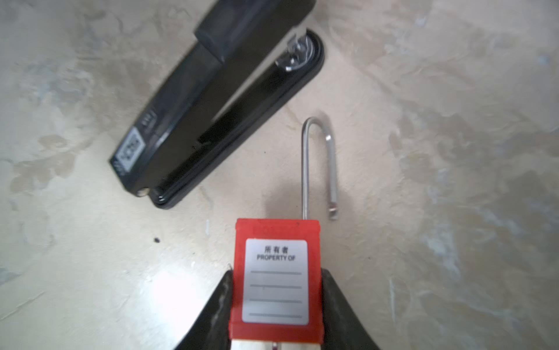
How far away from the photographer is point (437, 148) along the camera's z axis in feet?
0.399

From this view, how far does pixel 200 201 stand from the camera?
13.4cm

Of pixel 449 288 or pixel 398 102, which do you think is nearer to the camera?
pixel 449 288

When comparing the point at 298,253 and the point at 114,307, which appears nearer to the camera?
the point at 298,253

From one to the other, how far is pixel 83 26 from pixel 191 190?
7.76 inches

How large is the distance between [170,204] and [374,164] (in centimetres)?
13.6

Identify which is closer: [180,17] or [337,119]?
[337,119]

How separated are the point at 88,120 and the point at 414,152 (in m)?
0.246

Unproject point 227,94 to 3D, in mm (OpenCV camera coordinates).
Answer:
(-27, -40, 108)

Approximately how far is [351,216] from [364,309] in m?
0.047

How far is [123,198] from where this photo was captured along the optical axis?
14.2 cm

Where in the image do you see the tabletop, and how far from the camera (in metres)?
[453, 181], 0.116 metres

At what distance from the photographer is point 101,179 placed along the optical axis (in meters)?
0.148

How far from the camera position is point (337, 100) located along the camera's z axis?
5.40 inches

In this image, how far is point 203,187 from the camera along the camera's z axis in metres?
0.136

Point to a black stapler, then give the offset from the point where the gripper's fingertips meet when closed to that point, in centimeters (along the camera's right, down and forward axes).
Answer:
(217,103), offset (-3.1, -8.6, 1.3)

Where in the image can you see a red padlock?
[275, 278]

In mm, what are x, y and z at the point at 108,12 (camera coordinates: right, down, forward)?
(-161, -144, 188)

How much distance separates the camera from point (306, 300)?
8.0cm

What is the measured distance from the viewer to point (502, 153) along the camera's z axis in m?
0.116
